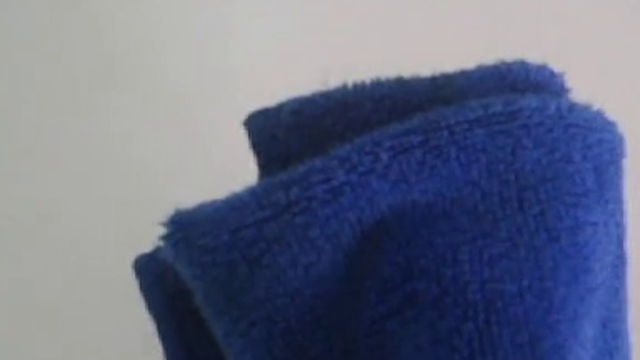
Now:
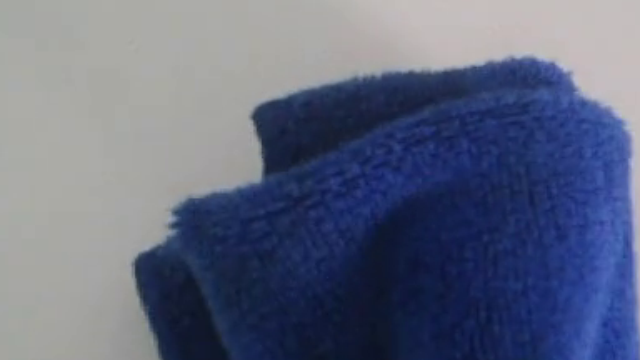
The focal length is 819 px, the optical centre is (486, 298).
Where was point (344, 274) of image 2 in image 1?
moved
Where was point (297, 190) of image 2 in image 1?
moved
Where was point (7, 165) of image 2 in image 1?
out of view
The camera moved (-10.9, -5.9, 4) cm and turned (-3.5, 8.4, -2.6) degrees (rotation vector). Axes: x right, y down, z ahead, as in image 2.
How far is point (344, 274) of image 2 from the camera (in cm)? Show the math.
Same point in image 1: it moved, so can't triangulate
Depth by eye ≈ 10.5 cm
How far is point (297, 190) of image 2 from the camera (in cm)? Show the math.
Same point in image 1: it moved, so can't triangulate
Depth by eye ≈ 10.4 cm
